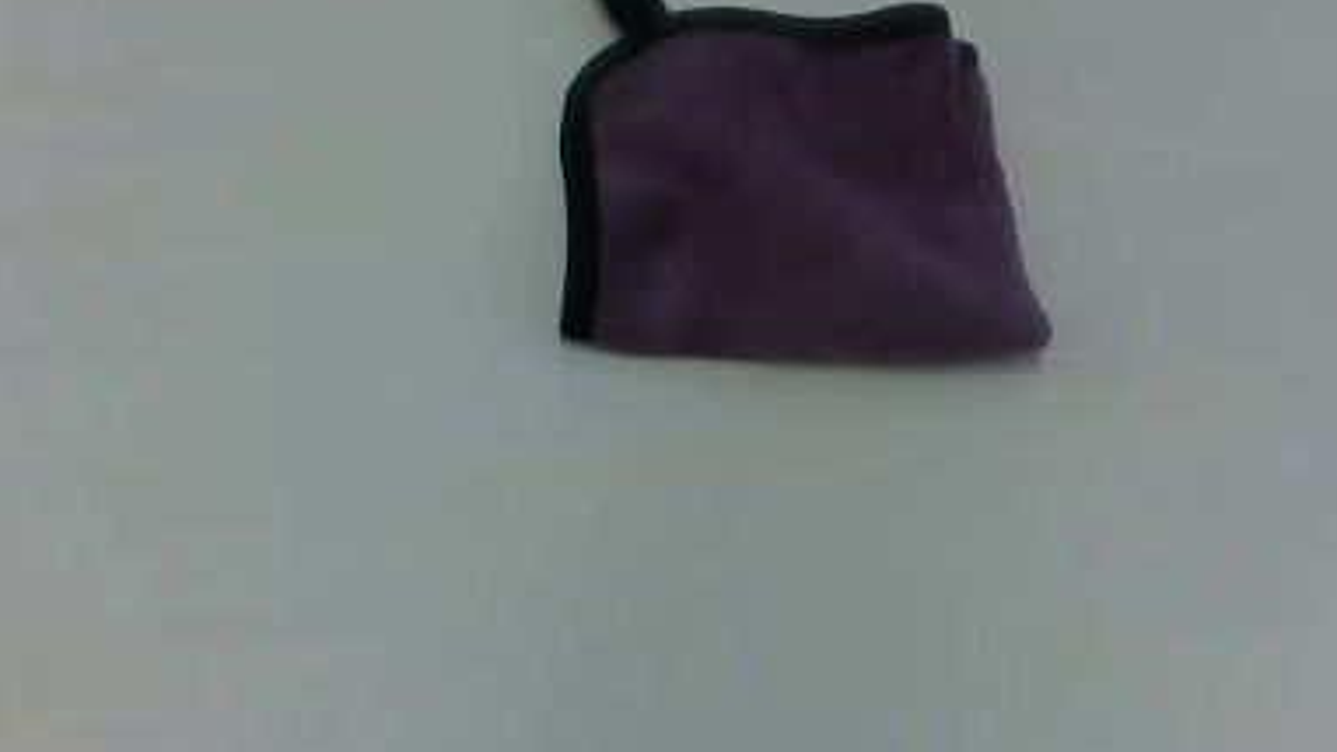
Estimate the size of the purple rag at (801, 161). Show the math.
True size ≈ 12.1 cm
Opposite edges: (560, 148), (1003, 172)
Size in the image = √((1003 − 560)² + (172 − 148)²) = 444 px
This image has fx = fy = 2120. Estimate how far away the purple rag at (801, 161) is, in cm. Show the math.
Depth = focal length × true size ÷ size in the image = 2120 × 12.1 ÷ 444 = 57.8 cm
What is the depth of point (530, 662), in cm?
51.9
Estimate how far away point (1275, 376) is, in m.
0.570
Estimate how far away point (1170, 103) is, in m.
0.614
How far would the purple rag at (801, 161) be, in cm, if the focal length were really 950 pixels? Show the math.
Depth = focal length × true size ÷ size in the image = 950 × 12.1 ÷ 444 = 25.9 cm
